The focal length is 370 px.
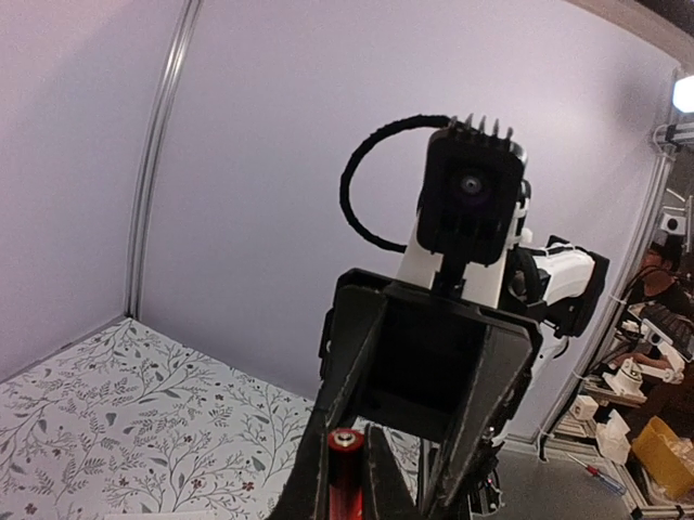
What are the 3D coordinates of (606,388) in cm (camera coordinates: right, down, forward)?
(92.9, 47.2, 102.4)

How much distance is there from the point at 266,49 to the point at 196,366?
0.65m

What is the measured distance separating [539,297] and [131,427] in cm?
58.8

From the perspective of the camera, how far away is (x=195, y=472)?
44.6cm

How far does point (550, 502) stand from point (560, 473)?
111 mm

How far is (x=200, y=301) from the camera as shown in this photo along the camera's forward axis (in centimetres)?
78.1

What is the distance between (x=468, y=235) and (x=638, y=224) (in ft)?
2.29

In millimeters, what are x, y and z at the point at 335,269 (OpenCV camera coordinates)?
(-16, 27, 712)

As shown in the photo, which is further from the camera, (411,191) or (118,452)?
(411,191)

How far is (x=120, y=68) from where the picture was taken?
0.54 metres

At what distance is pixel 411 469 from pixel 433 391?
1.744ft

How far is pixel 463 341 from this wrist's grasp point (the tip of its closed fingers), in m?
0.08

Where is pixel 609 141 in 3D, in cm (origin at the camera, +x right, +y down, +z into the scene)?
(51.4, -22.0, 56.6)

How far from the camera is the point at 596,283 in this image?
0.41 meters

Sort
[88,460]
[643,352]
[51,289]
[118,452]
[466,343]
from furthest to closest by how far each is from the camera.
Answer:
1. [643,352]
2. [51,289]
3. [118,452]
4. [88,460]
5. [466,343]

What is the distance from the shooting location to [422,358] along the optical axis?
6.28 inches

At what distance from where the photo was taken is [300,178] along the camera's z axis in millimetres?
688

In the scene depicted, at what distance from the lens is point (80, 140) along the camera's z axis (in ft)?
1.70

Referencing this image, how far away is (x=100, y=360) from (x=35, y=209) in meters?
0.31

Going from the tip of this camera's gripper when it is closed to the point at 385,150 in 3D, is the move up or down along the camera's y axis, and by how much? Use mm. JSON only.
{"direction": "up", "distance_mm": 242}

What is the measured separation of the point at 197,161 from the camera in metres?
0.72

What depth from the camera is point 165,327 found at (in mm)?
815

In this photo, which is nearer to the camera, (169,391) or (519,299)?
(519,299)

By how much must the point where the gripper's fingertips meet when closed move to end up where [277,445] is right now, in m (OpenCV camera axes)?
(-0.112, 0.267, 0.463)

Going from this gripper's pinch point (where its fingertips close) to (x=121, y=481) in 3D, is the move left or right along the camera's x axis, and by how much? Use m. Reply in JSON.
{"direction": "left", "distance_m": 0.304}

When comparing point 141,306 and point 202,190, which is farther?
point 141,306

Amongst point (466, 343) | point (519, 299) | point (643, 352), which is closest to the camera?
point (466, 343)
